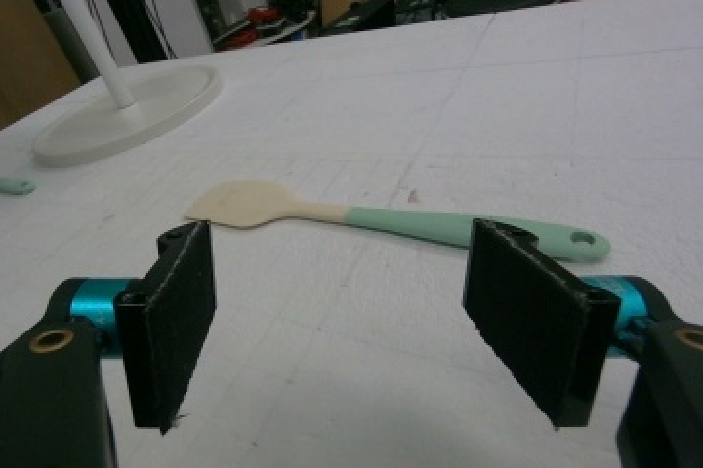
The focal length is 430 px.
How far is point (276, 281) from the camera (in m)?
0.192
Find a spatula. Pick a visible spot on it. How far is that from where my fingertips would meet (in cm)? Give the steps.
Where the fingertips would meet: pixel (331, 257), depth ~ 11.2 cm
Spatula: pixel (389, 223), depth ~ 19.5 cm
Forward = object depth - fingertip depth = 19.5 - 11.2 = 8.3 cm
Right of the fingertips ~ 3.3 cm
Down from the fingertips ~ -1.1 cm
Total distance = sqrt(forward**2 + right**2 + down**2) = sqrt(8.3**2 + 3.3**2 + (-1.1)**2) = 9.0 cm
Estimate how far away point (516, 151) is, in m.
0.218
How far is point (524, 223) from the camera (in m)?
0.171
